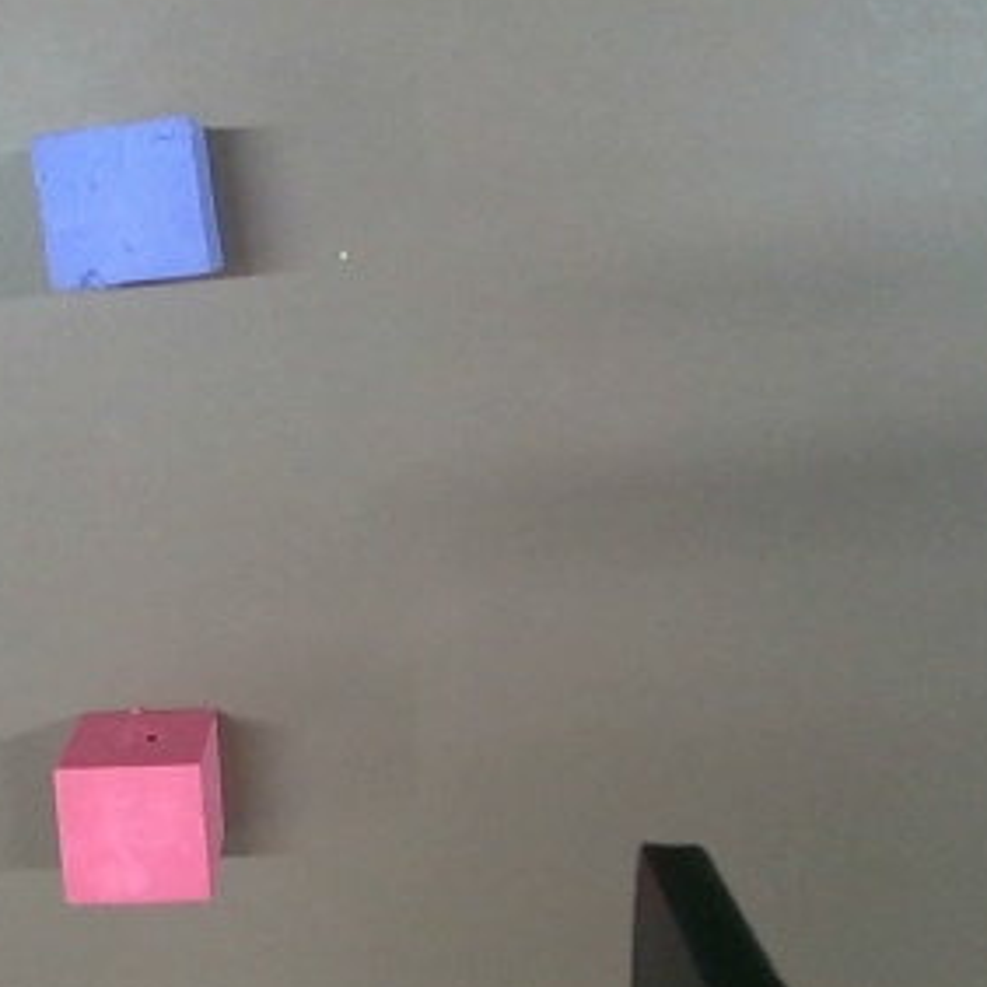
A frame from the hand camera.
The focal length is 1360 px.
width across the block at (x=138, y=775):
0.066 m.
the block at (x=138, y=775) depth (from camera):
0.543 m.
